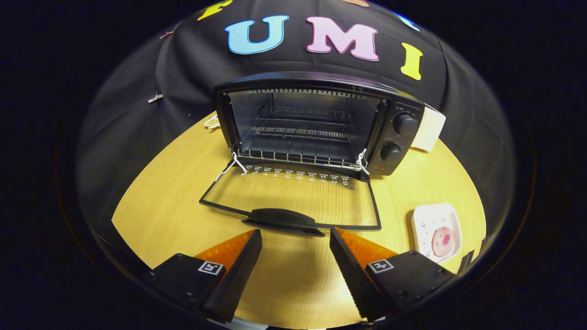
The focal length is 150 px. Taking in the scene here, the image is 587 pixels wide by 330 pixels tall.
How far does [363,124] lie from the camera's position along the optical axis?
246mm

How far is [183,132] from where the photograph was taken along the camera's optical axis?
2.263ft

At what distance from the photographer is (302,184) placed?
0.913 ft

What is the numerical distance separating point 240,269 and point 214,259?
0.071ft

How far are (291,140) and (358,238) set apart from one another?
29.3cm

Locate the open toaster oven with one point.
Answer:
[316, 121]

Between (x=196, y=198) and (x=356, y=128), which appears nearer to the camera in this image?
(x=196, y=198)

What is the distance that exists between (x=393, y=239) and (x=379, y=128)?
0.659 ft

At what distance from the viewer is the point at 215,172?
309mm

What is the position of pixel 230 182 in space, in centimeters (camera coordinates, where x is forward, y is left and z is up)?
(28.4, 13.5, -2.7)

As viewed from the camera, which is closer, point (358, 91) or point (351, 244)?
point (351, 244)

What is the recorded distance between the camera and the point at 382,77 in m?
0.53

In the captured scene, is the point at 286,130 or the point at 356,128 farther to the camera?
the point at 286,130

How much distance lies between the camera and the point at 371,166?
25.6cm

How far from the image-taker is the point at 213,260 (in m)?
0.08

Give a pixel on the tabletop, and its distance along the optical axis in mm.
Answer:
(174, 192), 259 mm

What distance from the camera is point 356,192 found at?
26.1cm

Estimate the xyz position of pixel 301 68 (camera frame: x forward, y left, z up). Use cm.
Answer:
(54.5, -1.9, 55.4)

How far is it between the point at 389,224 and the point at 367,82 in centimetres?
26.2
